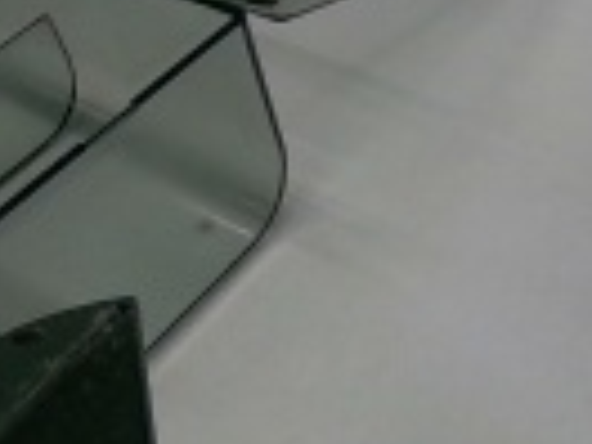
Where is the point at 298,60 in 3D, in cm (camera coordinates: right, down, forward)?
(0.2, -3.6, 22.7)

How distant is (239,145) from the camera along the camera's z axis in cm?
17.6

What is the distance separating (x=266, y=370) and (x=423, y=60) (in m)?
0.083

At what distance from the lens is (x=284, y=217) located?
19.4 cm

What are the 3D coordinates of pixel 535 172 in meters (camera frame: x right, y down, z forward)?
(0.047, -0.010, 0.186)

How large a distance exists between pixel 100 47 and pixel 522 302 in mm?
99

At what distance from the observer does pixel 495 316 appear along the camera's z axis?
166 mm

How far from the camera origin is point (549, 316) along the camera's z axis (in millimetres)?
163

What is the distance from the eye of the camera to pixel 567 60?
8.10 inches

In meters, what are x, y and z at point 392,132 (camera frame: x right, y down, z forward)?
(0.020, -0.018, 0.204)

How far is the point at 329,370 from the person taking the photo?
168mm

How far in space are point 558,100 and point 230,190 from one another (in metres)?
0.071

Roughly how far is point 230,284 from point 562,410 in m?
0.067

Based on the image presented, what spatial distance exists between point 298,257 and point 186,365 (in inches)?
1.12

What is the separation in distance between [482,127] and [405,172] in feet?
0.062

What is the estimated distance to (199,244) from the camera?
0.586 ft

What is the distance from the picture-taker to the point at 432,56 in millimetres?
218

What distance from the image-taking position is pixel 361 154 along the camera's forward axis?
202mm
